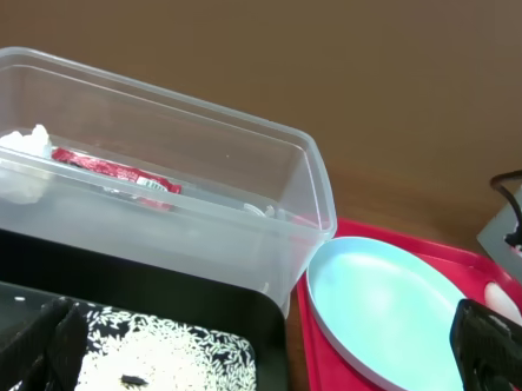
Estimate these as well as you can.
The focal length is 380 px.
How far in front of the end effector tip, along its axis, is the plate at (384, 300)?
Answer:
Approx. 21.6 centimeters.
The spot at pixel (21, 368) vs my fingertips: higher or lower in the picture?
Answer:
Lower.
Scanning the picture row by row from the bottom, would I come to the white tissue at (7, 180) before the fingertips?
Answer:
No.
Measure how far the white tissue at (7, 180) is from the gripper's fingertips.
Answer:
Approx. 22.3 centimeters.
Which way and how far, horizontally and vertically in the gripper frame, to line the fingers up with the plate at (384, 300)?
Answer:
Right by 11.3 centimeters and down by 19.7 centimeters.
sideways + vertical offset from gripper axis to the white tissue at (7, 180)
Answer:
Left by 16.6 centimeters and down by 3.2 centimeters.
